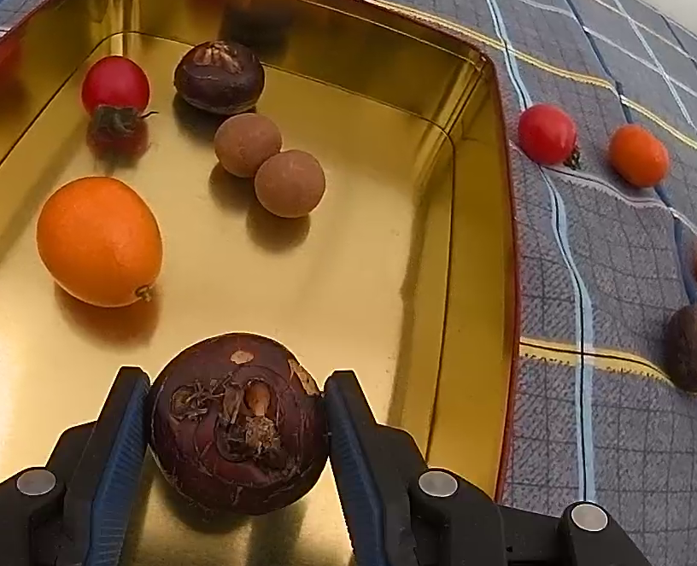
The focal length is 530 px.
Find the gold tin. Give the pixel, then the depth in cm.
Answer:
(481, 318), 15.7 cm

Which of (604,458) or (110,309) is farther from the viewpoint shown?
(604,458)

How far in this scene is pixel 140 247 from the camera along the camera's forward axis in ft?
0.448

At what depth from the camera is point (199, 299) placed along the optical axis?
16.6 cm

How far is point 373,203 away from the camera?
8.22 inches

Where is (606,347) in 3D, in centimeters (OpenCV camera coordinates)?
(11.3, 2.9, 20.7)

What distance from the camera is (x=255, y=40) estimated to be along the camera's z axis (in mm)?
218

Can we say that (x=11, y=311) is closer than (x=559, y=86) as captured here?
Yes

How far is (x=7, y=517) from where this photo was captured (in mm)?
59

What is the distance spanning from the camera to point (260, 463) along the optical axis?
0.099 metres

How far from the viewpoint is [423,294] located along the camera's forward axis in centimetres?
19.4

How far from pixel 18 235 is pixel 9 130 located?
4.3cm

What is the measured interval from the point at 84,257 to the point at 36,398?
47 mm

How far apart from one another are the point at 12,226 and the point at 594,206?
0.886 ft

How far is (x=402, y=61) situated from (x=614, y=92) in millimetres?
221

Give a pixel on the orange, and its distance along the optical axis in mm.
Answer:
(101,241), 130 mm

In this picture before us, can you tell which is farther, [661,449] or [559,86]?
[559,86]

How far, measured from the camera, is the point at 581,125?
29.6cm

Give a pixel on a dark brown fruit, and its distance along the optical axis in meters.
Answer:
[239, 424], 0.100 meters

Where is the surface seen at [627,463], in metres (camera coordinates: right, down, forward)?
(0.117, 0.073, 0.184)
